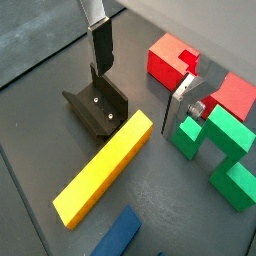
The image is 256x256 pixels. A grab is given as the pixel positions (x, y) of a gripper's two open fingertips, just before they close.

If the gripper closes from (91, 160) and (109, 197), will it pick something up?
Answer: Yes

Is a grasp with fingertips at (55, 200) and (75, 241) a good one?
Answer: No

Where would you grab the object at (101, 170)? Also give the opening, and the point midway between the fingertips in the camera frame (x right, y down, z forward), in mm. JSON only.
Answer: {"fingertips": [[89, 155], [117, 196]], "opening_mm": 82, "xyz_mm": [-41, 65, 289]}

